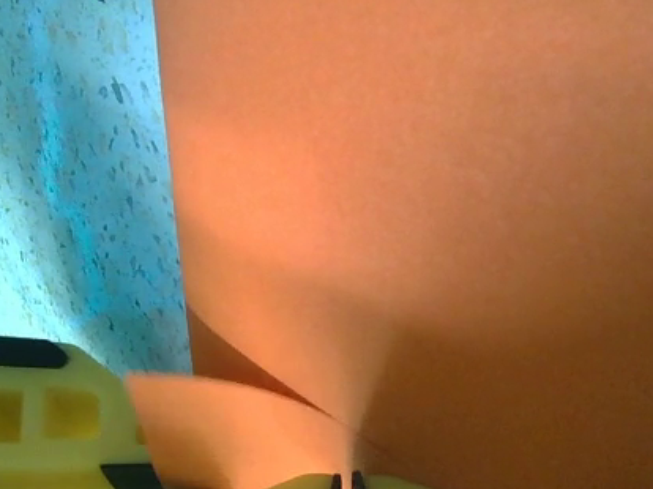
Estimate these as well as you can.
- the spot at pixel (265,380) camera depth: 10.1 cm
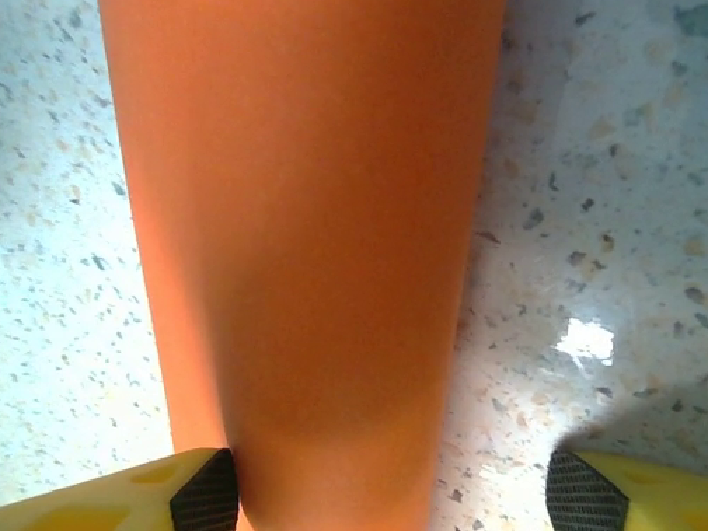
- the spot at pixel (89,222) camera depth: 14.0 cm
